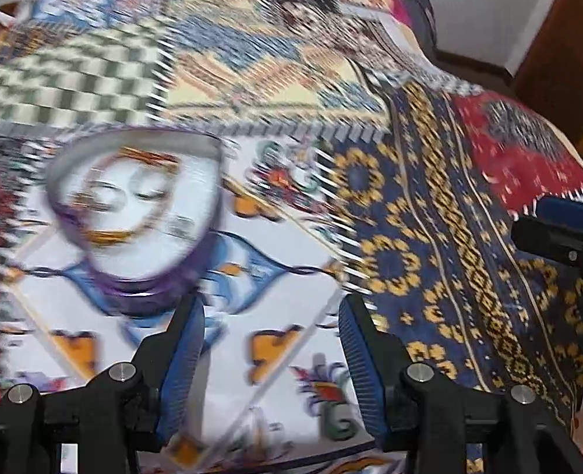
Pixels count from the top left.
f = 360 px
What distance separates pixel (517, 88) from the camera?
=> It's roughly 173.8 cm from the lens.
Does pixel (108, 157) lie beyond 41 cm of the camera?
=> No
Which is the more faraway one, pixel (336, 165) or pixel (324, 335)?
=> Probably pixel (336, 165).
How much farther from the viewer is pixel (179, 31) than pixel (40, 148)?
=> 7.5 cm, approximately.
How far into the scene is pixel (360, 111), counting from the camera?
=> That's 25.6 cm.
